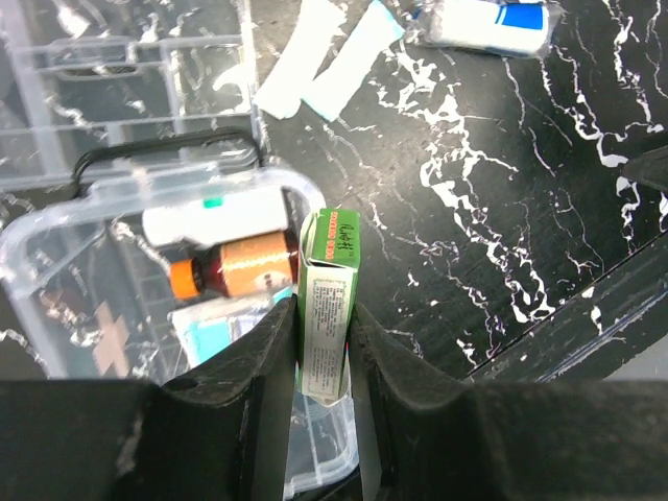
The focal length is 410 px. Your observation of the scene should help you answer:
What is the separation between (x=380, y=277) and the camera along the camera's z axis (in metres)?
0.37

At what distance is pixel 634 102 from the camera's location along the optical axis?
1.181ft

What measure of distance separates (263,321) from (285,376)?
17 mm

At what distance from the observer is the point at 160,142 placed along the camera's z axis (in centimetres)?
24.1

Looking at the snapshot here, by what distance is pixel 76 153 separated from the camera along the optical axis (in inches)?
11.67

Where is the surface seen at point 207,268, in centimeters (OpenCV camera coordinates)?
(-8.8, 1.1, 30.2)

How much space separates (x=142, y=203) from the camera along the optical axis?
203 mm

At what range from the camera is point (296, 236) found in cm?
32.8

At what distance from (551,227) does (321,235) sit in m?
0.34

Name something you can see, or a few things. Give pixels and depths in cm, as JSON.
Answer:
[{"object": "white bottle", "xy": [214, 218], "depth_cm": 28.3}, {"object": "teal packet", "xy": [214, 326], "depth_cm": 30.7}, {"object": "orange-capped brown bottle", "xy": [235, 266], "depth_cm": 29.9}, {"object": "small green medicine box", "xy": [326, 297], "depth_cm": 11.8}]

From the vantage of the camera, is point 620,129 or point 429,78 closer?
point 429,78

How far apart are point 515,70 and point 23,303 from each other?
0.38 meters

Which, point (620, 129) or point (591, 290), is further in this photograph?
point (591, 290)

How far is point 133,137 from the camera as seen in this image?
29.9 centimetres

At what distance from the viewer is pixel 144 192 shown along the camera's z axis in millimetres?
202

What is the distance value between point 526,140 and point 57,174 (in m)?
0.38

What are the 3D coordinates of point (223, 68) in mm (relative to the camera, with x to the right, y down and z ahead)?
(-74, -134, 295)
